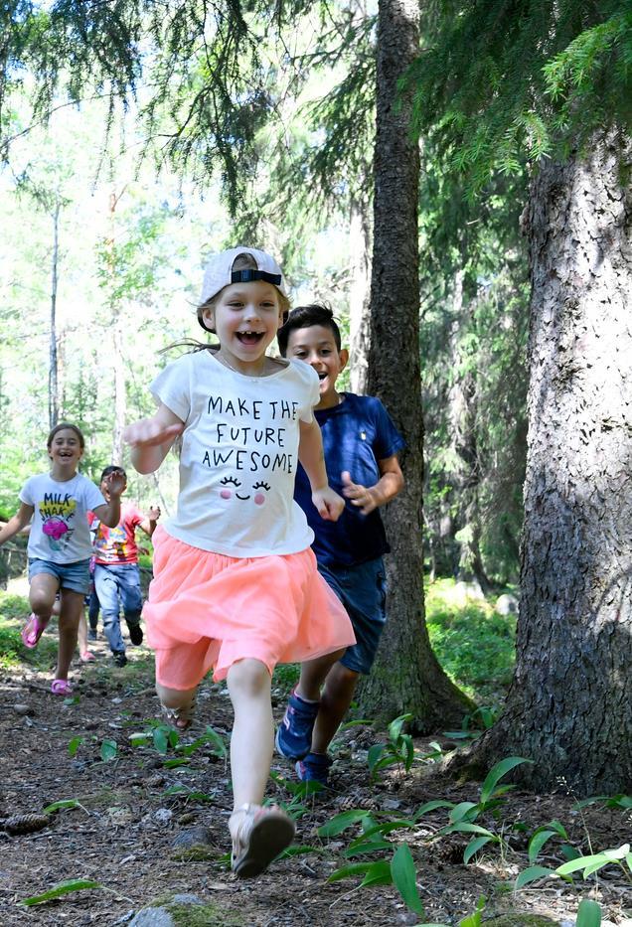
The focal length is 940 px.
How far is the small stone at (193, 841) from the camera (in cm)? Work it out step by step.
Opposite edges: (170, 845), (215, 845)
Physical span ≈ 17.0 cm
Span in the image = 215 − 170 = 45 px
Depth = focal length × physical span ÷ span in the image = 940 × 17.0 ÷ 45 = 355.1 cm
